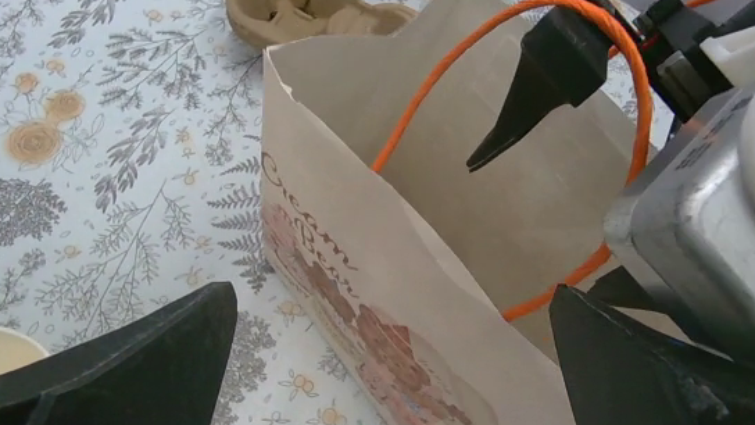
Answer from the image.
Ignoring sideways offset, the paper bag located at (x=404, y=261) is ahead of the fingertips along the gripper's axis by 5.8 centimeters.
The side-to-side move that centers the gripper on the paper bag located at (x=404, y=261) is 0.4 centimeters right.
